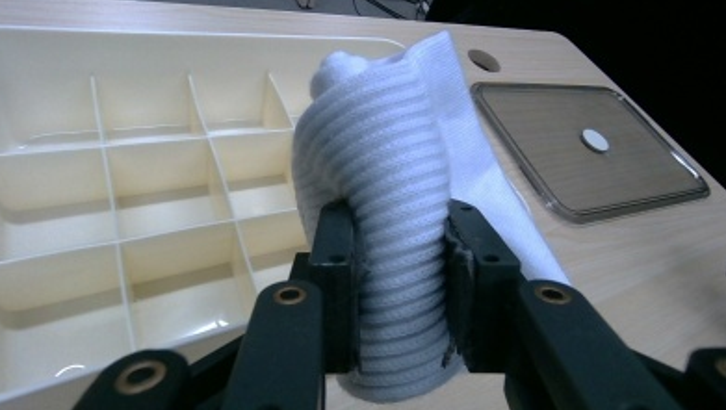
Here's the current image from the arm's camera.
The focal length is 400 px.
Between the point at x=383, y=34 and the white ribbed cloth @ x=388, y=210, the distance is 46 centimetres.
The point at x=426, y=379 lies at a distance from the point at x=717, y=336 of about 42 centimetres.
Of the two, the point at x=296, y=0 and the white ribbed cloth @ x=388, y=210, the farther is the point at x=296, y=0.
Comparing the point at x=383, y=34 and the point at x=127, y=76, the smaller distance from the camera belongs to the point at x=127, y=76.
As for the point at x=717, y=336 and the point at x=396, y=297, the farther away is the point at x=717, y=336.
